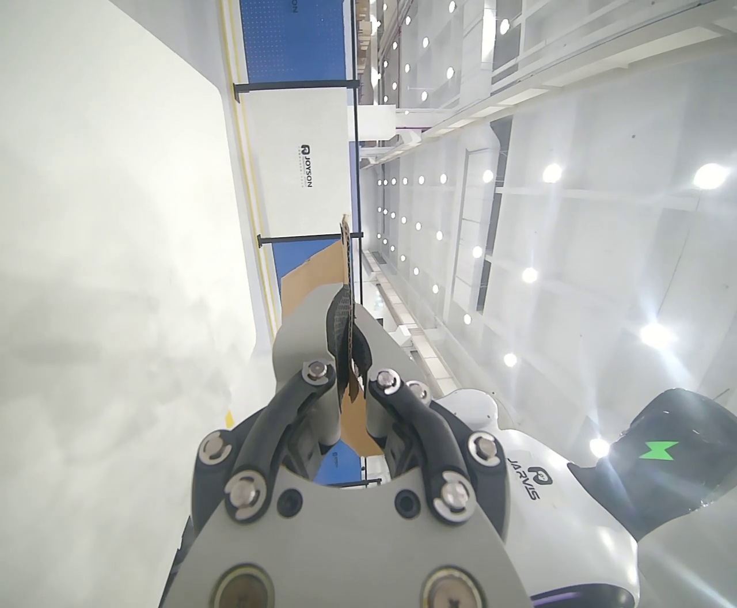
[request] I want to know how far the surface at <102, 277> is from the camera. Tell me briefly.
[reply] Depth: 0.24 meters.
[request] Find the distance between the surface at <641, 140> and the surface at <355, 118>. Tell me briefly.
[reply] 3.31 meters
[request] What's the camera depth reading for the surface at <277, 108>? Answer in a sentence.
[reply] The surface at <277, 108> sits about 2.60 meters away.
